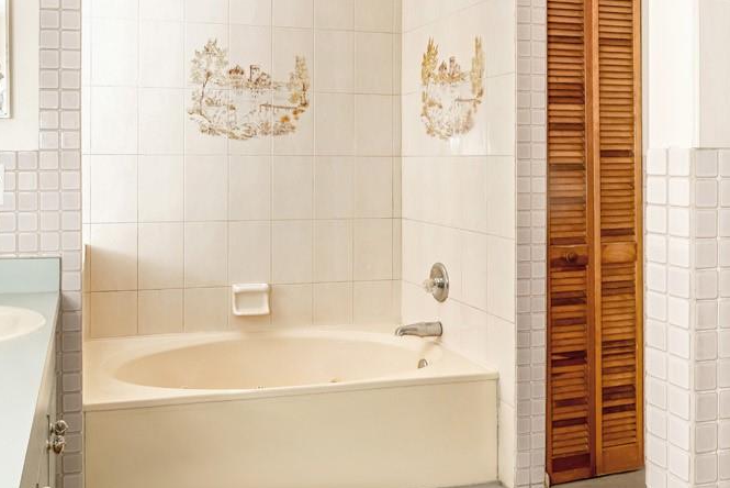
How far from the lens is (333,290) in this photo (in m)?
3.96

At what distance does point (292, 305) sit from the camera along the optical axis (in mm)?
3911

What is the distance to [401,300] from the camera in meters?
4.05

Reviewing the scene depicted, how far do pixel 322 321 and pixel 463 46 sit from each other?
1421mm

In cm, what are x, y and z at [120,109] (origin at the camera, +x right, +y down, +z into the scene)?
(-106, -59, 363)

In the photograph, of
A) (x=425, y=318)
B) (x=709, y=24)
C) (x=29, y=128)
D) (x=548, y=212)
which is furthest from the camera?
(x=425, y=318)

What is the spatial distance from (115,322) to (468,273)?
5.01ft

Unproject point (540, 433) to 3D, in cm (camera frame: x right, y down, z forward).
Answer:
(64, 67, 316)

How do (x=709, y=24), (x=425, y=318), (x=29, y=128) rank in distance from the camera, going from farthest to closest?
(x=425, y=318), (x=29, y=128), (x=709, y=24)

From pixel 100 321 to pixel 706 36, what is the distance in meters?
2.80

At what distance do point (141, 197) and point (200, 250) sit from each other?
345 mm

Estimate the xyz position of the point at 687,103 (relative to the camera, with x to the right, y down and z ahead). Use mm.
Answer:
(661, -290, 1724)

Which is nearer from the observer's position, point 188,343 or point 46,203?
point 46,203

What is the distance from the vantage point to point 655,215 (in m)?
1.84

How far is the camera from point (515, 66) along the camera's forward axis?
300 centimetres

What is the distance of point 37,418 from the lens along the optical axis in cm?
138

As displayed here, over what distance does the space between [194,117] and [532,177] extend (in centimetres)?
155

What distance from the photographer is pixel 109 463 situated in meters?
2.86

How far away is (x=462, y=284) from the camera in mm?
3460

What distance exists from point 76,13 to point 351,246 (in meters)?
1.81

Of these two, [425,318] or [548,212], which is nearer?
[548,212]

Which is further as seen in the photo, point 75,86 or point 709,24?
point 75,86

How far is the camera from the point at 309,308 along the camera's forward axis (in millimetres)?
3938
